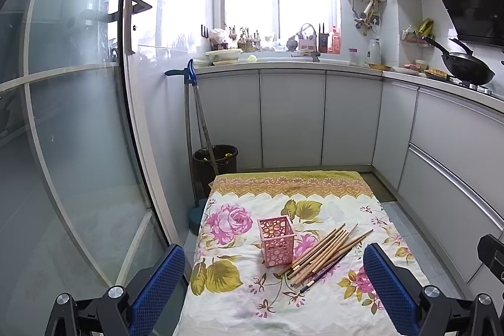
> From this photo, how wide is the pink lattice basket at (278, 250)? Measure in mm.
72 mm
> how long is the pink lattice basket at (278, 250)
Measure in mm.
118 mm
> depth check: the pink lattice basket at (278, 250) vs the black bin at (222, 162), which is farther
the black bin
